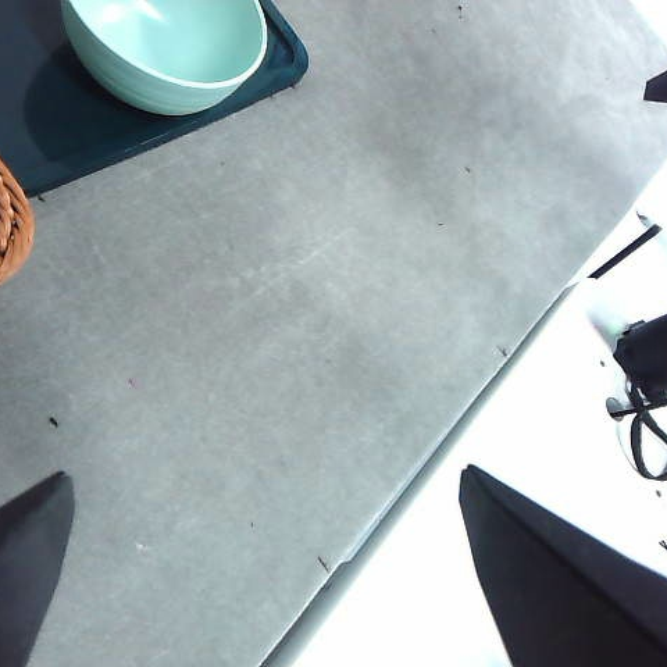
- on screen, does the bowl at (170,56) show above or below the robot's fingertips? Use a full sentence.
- In the picture, the bowl at (170,56) is above the robot's fingertips.
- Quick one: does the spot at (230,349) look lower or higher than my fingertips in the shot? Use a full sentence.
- The spot at (230,349) is higher in the shot.
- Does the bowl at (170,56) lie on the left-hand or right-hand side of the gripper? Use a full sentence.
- Aligning the TCP with the bowl at (170,56) requires a shift to the left.
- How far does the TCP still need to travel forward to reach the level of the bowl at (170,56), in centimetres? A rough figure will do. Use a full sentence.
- Only counting the approach direction, the bowl at (170,56) is forward of the fingertip plane by 34 cm.
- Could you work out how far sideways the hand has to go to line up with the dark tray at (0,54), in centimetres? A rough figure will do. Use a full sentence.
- In the left-right direction, the dark tray at (0,54) is displaced from the claw by 15 cm left.
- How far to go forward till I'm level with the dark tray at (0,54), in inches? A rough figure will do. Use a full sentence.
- Only counting the approach direction, the dark tray at (0,54) is forward of the fingertip plane by 11 in.
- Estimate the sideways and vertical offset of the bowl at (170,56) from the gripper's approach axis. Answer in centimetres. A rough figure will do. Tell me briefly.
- It's 6 cm left and 10 cm up.
